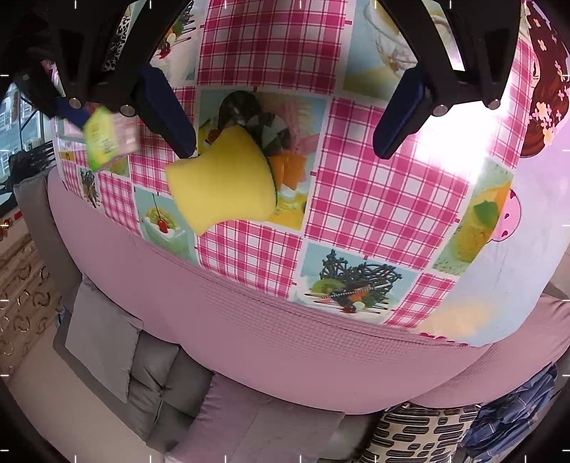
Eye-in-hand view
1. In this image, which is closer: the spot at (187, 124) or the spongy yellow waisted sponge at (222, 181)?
The spot at (187, 124).
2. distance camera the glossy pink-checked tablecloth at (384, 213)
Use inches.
6.5 inches.
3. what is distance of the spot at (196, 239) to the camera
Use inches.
9.9 inches.
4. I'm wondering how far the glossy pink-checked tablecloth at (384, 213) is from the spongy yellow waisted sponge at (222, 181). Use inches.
5.1 inches.
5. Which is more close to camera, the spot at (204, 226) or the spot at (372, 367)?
The spot at (204, 226).
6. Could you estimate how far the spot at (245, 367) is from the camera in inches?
16.8 inches.
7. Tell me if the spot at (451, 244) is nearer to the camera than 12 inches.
Yes.
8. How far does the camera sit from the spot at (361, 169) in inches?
6.2 inches.
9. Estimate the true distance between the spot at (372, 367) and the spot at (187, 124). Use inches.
16.6 inches.
